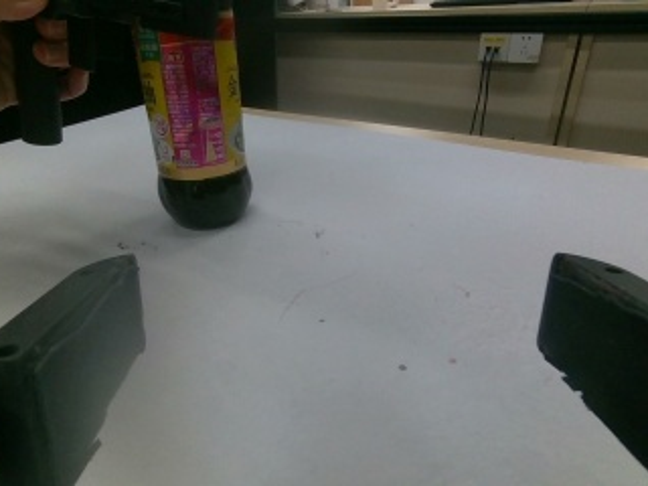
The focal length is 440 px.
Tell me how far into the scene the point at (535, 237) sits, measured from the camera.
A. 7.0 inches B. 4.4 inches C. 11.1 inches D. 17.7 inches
C
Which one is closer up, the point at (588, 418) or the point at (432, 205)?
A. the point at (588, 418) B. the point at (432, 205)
A
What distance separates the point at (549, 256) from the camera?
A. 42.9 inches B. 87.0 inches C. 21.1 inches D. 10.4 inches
D
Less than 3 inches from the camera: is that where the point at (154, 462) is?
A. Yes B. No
B
